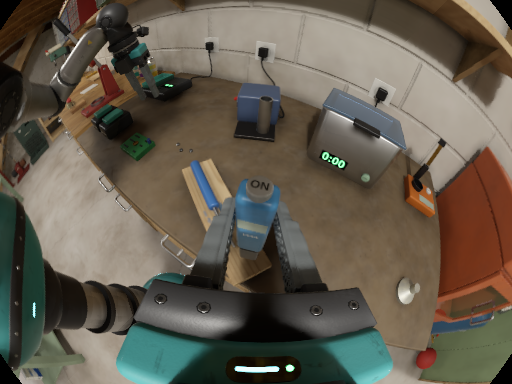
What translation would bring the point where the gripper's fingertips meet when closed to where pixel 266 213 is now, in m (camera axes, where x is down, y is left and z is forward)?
(0.000, -0.008, -0.047)

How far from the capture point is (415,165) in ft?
1.642

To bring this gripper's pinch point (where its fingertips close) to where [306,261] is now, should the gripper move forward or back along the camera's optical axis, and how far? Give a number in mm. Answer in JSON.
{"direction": "back", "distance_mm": 79}

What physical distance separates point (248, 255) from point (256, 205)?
13.2cm

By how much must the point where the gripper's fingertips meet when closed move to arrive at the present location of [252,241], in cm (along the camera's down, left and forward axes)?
(3.4, 0.2, 0.6)

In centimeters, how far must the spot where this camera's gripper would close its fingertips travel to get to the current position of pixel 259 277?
17.1

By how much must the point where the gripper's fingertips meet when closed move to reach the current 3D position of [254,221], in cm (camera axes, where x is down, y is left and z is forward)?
(0.8, 0.0, -3.2)

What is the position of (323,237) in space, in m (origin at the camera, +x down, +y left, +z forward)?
(0.088, -0.130, 0.329)

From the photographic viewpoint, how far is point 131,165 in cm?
39.6

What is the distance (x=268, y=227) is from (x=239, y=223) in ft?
0.076

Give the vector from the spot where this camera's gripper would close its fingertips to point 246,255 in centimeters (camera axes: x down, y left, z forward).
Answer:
(6.9, 1.1, 6.1)

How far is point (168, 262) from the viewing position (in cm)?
106.9

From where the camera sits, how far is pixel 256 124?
495mm

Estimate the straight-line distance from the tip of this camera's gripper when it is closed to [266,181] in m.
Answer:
0.054

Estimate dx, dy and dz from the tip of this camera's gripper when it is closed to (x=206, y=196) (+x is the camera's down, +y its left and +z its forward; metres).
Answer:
(-0.006, 0.087, 0.149)

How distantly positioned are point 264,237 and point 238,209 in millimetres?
49

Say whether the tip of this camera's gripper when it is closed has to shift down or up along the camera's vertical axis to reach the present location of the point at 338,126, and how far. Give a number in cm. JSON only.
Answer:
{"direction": "up", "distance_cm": 15.1}

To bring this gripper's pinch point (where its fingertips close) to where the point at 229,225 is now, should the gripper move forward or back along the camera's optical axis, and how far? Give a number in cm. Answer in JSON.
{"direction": "back", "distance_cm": 5.0}

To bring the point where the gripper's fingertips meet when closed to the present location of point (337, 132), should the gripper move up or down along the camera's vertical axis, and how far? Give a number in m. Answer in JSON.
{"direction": "up", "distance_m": 0.141}

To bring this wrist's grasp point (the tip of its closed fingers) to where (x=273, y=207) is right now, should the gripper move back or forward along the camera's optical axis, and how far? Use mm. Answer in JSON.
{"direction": "back", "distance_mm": 50}
